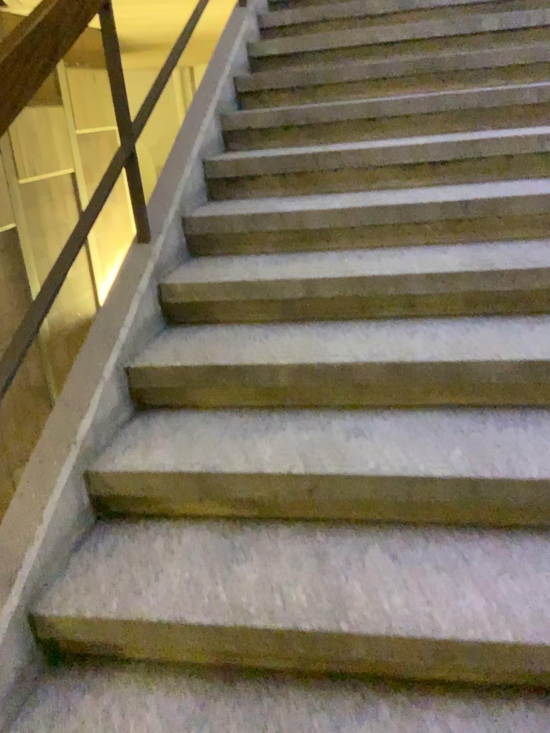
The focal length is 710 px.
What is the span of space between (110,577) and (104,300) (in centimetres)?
84

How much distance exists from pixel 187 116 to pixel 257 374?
54.5 inches

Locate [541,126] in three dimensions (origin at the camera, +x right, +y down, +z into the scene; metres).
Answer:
(1.02, -0.92, 2.66)

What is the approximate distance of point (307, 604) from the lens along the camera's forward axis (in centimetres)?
146

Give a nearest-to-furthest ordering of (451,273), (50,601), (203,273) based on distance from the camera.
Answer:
(50,601), (451,273), (203,273)

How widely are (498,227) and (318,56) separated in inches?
64.8

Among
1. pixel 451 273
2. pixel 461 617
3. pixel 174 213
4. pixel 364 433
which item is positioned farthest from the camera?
pixel 174 213

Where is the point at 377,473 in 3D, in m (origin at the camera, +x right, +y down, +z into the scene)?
(0.24, 0.25, 1.67)

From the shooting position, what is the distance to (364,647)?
142 cm

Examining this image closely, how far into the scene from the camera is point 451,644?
53.5 inches

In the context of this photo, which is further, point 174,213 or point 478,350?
point 174,213

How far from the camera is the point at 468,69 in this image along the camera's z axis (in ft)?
10.1

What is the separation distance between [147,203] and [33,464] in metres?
1.08

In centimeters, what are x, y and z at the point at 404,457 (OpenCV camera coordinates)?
(30, 21, 167)

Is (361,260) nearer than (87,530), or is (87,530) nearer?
(87,530)

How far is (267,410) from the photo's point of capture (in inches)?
77.0

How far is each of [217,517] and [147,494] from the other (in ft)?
0.62

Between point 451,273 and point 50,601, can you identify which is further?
point 451,273

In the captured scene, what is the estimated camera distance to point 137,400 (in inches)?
81.3

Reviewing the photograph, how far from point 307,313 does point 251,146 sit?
993 millimetres

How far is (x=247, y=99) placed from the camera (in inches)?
124

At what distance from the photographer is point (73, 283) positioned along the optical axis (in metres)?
2.06

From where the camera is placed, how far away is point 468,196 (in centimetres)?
238
